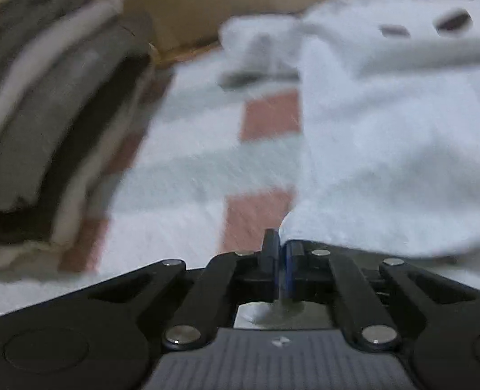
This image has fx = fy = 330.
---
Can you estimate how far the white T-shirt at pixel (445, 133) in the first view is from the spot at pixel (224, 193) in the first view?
194 millimetres
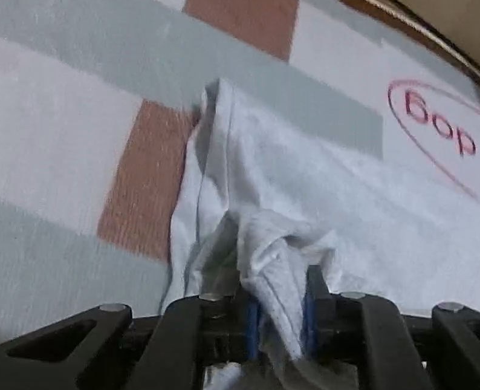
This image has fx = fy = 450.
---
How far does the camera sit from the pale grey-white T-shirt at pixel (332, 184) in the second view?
209 millimetres
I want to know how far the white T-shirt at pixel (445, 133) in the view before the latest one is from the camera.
221 millimetres
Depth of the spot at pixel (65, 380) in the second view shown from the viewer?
66 millimetres
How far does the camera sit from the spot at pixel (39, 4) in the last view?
201 millimetres
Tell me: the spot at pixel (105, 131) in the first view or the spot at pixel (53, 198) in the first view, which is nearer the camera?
the spot at pixel (53, 198) in the first view
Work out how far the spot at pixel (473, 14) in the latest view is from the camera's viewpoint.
349 millimetres
